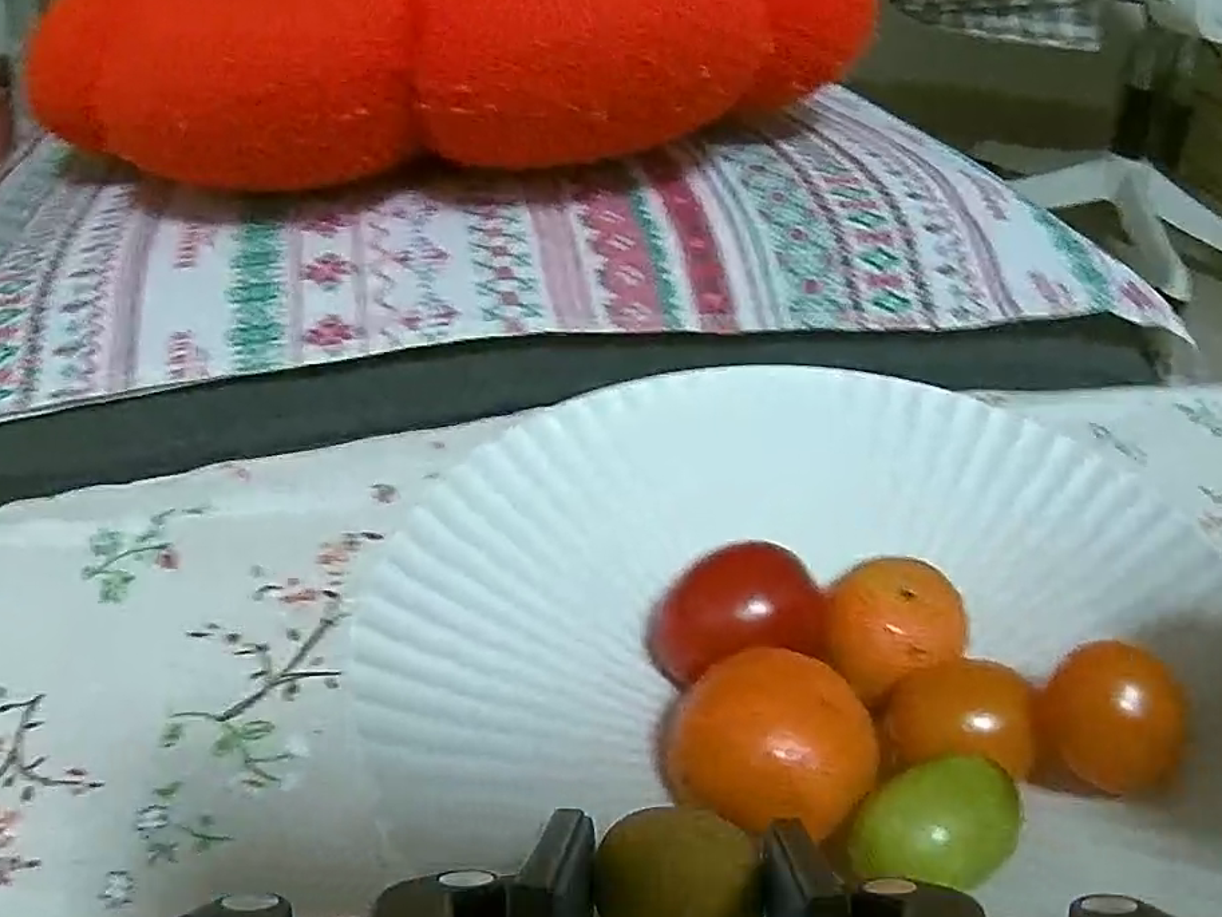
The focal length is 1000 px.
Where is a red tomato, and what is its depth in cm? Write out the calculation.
Position in the image: (734, 605)
Edges: (647, 633), (821, 588)
Span in the image = √((821 - 647)² + (633 - 588)²) = 180 px
Actual span ≈ 4.0 cm
Distance = focal length × actual span / span in the image = 1000 × 4.0 / 180 = 22.2 cm
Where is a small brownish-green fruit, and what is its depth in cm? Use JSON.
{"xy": [680, 886], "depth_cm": 13.8}
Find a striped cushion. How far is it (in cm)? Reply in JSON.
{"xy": [466, 271], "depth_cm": 30.6}
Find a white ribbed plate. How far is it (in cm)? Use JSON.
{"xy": [573, 525], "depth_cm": 24.5}
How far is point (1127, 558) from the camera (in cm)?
24.2
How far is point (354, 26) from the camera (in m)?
0.26
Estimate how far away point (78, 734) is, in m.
0.21
